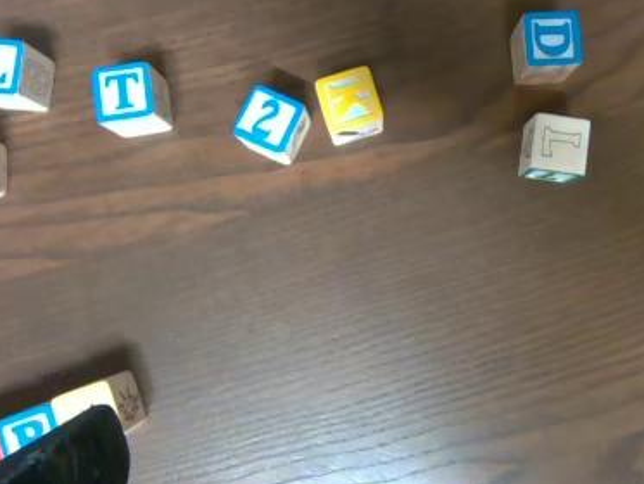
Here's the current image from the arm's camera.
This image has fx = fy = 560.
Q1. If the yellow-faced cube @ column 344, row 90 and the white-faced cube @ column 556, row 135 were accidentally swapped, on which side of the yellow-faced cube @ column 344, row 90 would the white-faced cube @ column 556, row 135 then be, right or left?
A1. Left

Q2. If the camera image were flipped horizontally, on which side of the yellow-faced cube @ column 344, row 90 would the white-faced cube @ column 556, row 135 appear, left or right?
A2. Left

